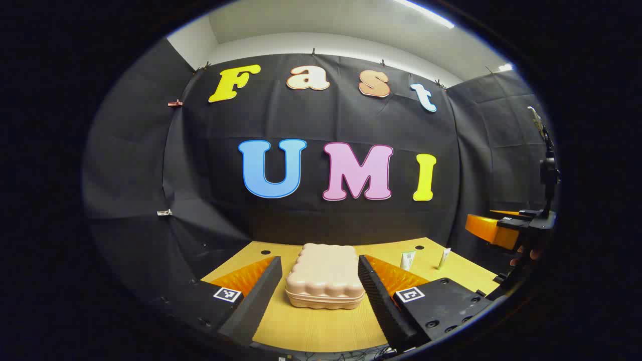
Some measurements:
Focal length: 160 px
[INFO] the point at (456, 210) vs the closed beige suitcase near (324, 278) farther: the point at (456, 210)
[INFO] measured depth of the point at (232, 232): 82.6 centimetres
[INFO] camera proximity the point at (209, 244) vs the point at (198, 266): the point at (198, 266)
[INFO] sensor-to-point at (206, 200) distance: 75.4 centimetres
